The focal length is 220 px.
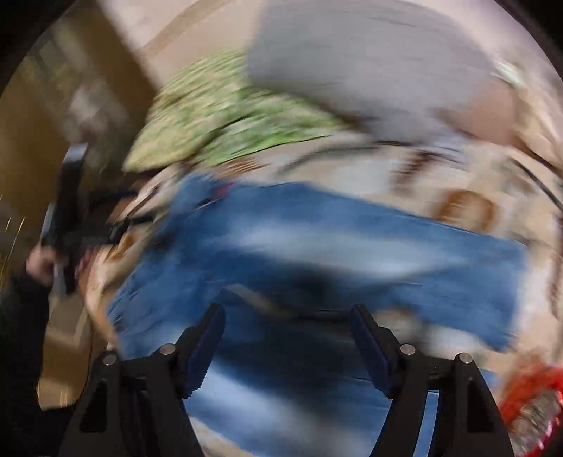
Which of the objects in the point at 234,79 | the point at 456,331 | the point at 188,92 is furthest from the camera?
the point at 188,92

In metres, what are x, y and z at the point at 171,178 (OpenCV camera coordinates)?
(-0.343, -0.212, 0.565)

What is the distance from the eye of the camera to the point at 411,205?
0.942 feet

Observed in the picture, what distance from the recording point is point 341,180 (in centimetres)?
35.6

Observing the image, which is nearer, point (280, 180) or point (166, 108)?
point (280, 180)

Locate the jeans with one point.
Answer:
(352, 239)

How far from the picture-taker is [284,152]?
454mm

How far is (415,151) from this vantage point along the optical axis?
33.1 centimetres

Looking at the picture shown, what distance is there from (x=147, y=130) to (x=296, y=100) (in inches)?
20.37

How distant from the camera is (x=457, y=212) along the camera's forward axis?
0.25 metres

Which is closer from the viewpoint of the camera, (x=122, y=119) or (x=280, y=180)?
(x=280, y=180)

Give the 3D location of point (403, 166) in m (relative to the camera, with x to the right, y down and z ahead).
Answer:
(0.213, -0.146, 0.326)

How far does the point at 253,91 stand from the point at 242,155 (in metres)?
0.19

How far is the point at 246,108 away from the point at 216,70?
22.8 centimetres

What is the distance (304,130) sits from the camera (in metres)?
0.45

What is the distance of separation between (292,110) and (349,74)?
0.559 feet

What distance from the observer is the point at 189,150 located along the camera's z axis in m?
0.51

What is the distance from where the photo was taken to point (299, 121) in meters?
0.44
